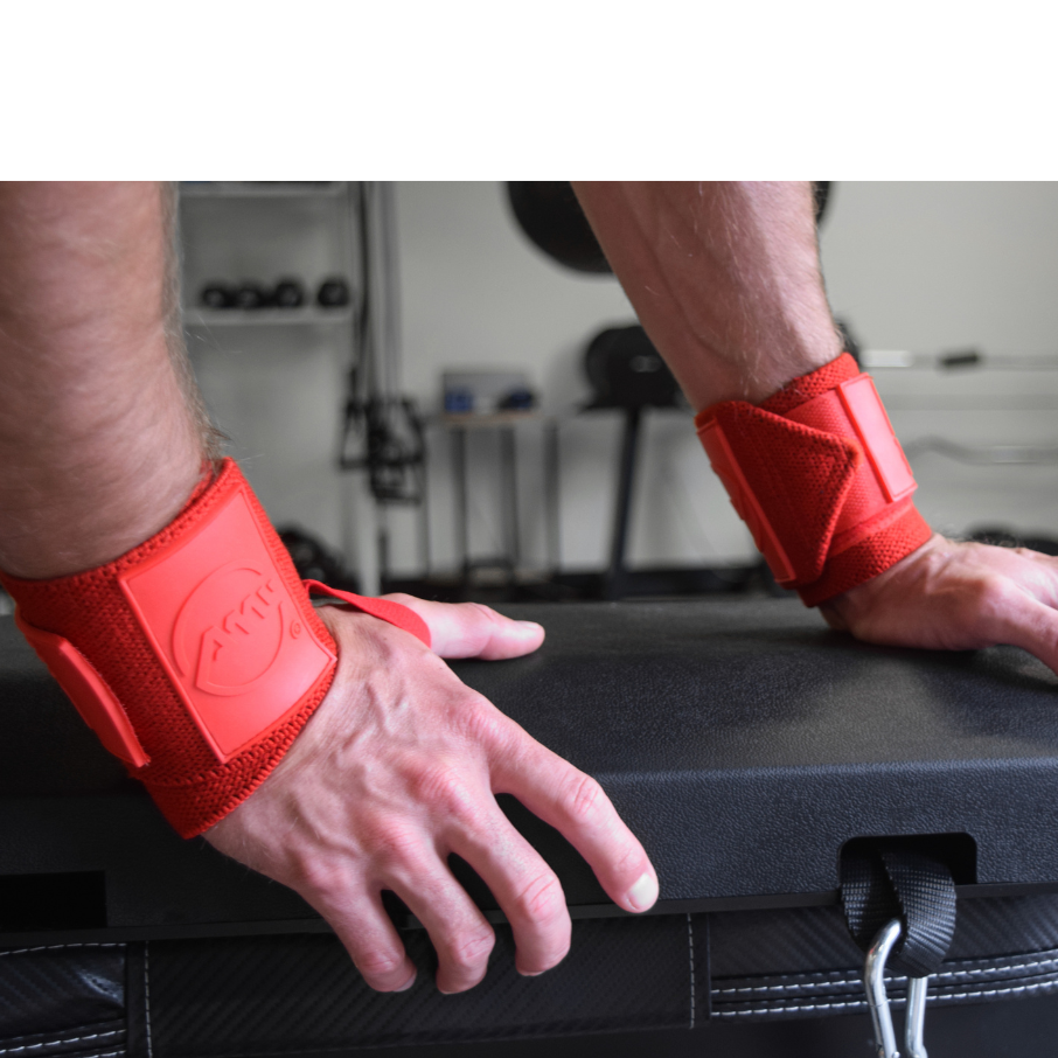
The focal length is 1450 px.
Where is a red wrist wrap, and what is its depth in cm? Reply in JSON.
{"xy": [818, 481], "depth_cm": 63.2}
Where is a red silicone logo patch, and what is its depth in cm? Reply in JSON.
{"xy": [227, 628], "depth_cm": 46.6}
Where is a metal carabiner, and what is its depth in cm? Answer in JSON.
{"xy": [885, 1015], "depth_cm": 49.2}
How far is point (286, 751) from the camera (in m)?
0.473
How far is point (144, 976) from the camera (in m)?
0.507
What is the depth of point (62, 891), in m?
0.492
